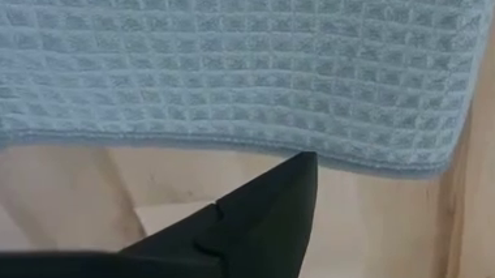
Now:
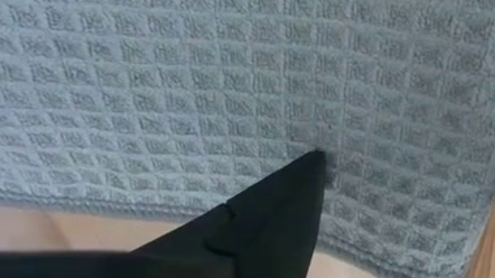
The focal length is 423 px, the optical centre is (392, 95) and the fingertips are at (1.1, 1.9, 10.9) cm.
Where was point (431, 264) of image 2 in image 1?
[414, 156]
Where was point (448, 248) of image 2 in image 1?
[430, 141]
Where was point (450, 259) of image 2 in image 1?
[432, 150]
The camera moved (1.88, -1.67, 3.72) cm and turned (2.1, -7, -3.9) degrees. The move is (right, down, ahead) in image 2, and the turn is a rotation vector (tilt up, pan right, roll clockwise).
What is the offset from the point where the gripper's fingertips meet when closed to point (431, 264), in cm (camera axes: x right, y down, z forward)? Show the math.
In image 1: (414, 156)
Lens distortion: small
Corrected for the turn = (414, 156) rotated by (-2.1, 7, 3.9) degrees = (462, 176)
Disparity in y = 176 − 264 = -88 px
Pixels from centre = 176 − 95 = 81 px
Depth = (focal length × move down − pixels from centre × move ahead) ÷ disparity = (423 × (-1.67) − 81 × 3.72) ÷ (-88) = (-706.41 − 301.32) ÷ (-88) = -1007.73 ÷ (-88) = 11.5 cm
Right of the camera = (x − centre x) × depth ÷ focal length = (431 − 392) × 11.5 ÷ 423 = 1.1 cm
Down from the camera = (y − centre y) × depth ÷ focal length = (264 − 95) × 11.5 ÷ 423 = 4.6 cm
From the fingertips = (right, down, depth) − fingertips = (1.1, 4.6, 11.5) − (1.1, 1.9, 10.9) = (0.0, 2.7, 0.6) cm
Between the fingers? no
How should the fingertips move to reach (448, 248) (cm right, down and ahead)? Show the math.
In image 1: (430, 141)
Lens distortion: small
Corrected for the turn = (430, 141) rotated by (-2.1, 7, 3.9) degrees = (479, 162)
Disparity in y = 162 − 248 = -86 px
Pixels from centre = 162 − 95 = 67 px
Depth = (focal length × move down − pixels from centre × move ahead) ÷ disparity = (423 × (-1.67) − 67 × 3.72) ÷ (-86) = (-706.41 − 249.24) ÷ (-86) = -955.65 ÷ (-86) = 11.1 cm
Right of the camera = (x − centre x) × depth ÷ focal length = (448 − 392) × 11.1 ÷ 423 = 1.5 cm
Down from the camera = (y − centre y) × depth ÷ focal length = (248 − 95) × 11.1 ÷ 423 = 4.0 cm
From the fingertips = (right, down, depth) − fingertips = (1.5, 4.0, 11.1) − (1.1, 1.9, 10.9) = (0.4, 2.1, 0.2) cm
Between the fingers? no
